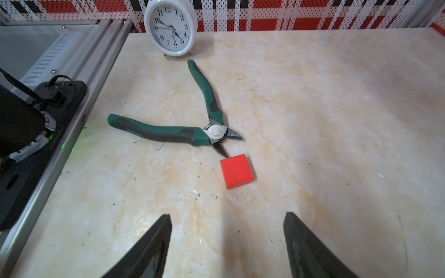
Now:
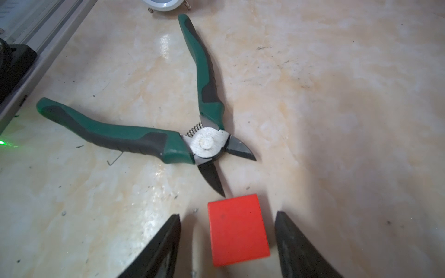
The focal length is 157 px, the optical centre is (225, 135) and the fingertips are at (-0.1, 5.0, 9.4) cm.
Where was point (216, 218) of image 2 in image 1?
[225, 165]
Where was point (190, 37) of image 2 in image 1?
[197, 73]
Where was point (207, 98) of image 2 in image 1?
[213, 109]
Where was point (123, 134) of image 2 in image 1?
[168, 131]
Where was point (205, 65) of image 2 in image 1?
[209, 90]
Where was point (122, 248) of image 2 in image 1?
[175, 190]
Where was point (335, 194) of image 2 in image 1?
[284, 153]
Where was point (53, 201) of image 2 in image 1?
[126, 173]
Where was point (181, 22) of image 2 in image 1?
[189, 64]
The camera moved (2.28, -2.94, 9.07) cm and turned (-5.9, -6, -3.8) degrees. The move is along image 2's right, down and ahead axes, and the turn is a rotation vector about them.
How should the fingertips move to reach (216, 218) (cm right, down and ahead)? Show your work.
Match in image 1: (225, 165)
Lens distortion: small
With the camera's turn undone = (225, 165) rotated by (5.9, 6, 3.8) degrees = (240, 149)
Shift in y = 149 - 218 = -69 px
Pixels from centre = 149 - 135 = 14 px
Depth = (focal length · move down - pixels from centre · move ahead) / shift = (157 · (-2.94) - 14 · 9.07) / (-69) = (-461.58 - 126.98) / (-69) = -588.56 / (-69) = 8.5 cm
Right of the camera ≈ -0.5 cm
Down from the camera ≈ 4.2 cm
From the fingertips = (right, down, depth) - fingertips = (-0.5, 4.2, 8.5) - (-0.1, 5.0, 9.4) = (-0.4, -0.8, -0.9) cm
Is that point where the fingertips would close? maybe
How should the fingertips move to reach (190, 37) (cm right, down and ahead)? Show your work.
Match in image 1: (197, 73)
Lens distortion: small
With the camera's turn undone = (197, 73) rotated by (5.9, 6, 3.8) degrees = (218, 53)
Shift in x = 218 - 190 = 28 px
Pixels from centre = 218 - 225 = -7 px
Depth = (focal length · move right - pixels from centre · move ahead) / shift = (157 · 2.28 - (-7) · 9.07) / 28 = (357.96 - (-63.49)) / 28 = 421.45 / 28 = 15.1 cm
Right of the camera ≈ -3.4 cm
Down from the camera ≈ -8.9 cm
From the fingertips = (right, down, depth) - fingertips = (-3.4, -8.9, 15.1) - (-0.1, 5.0, 9.4) = (-3.3, -13.9, 5.7) cm
Is that point where the fingertips would close? no
